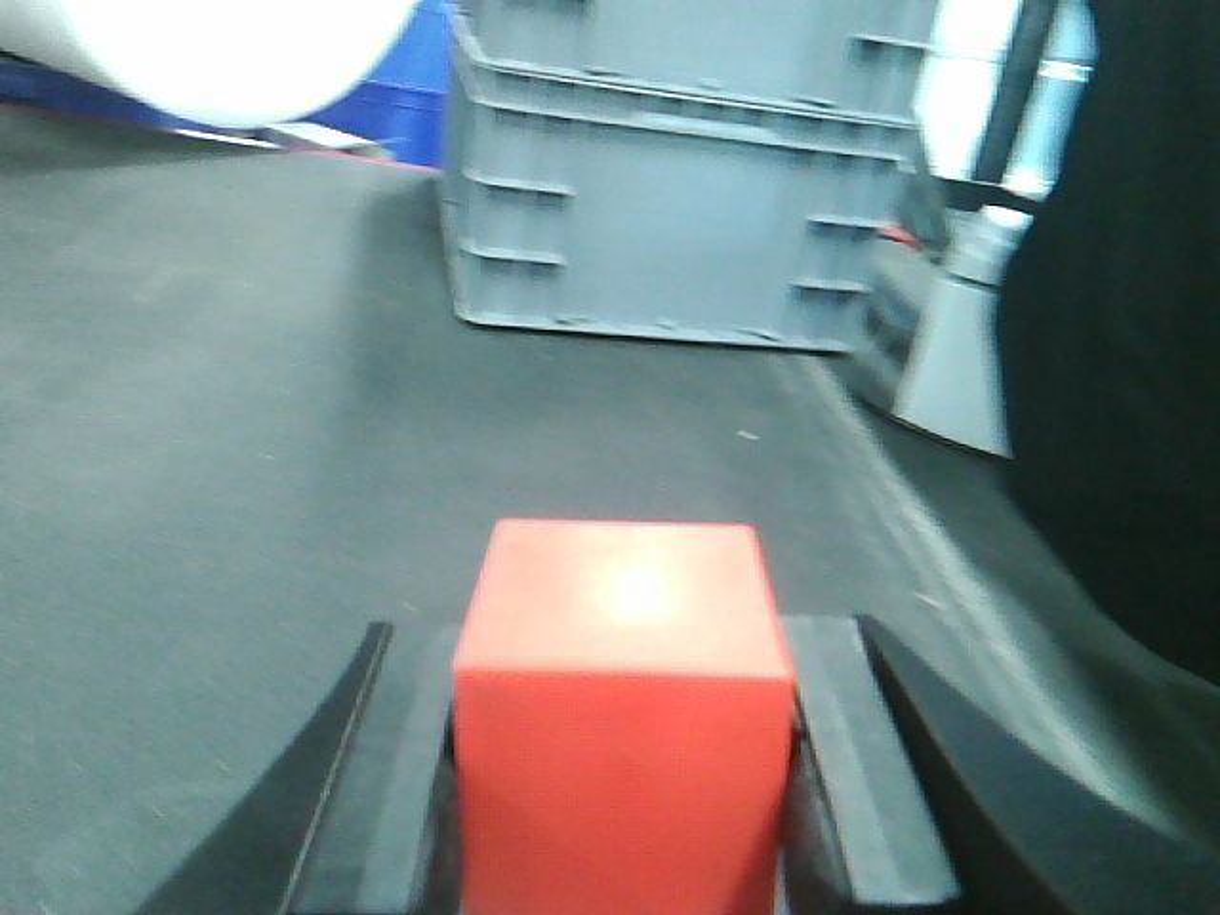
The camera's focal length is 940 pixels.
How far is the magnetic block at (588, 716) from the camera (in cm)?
9.0
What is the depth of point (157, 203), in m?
1.060
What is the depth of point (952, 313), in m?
0.777
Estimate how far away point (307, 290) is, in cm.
90.1
